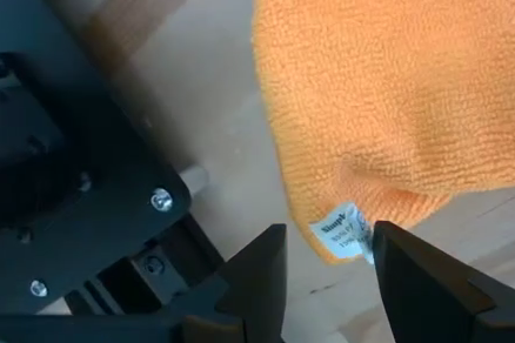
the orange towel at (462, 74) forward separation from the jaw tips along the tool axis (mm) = 16
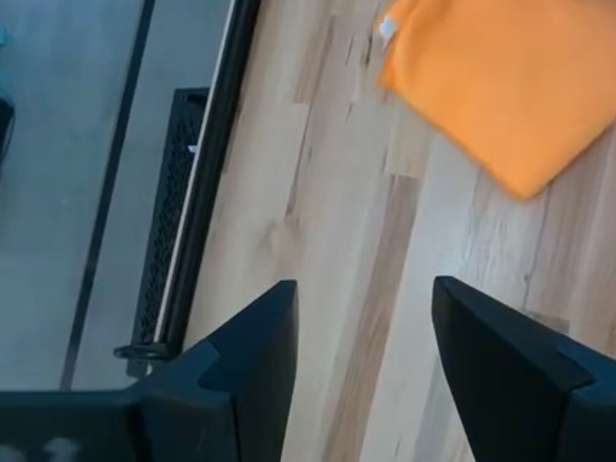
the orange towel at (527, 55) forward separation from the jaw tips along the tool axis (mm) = 277
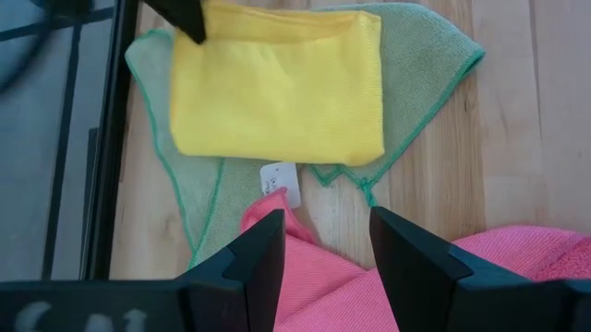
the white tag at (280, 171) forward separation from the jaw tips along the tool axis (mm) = 177
